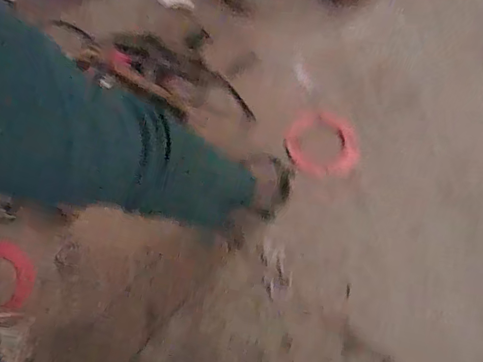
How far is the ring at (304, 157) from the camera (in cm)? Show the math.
Edges: (284, 143), (358, 143)
Real size: about 16.1 cm
Size in pixels = 358 - 284 = 74 px
Focal length: about 380 px
Depth = focal length * real size / size in pixels = 380 * 16.1 / 74 = 82.7 cm
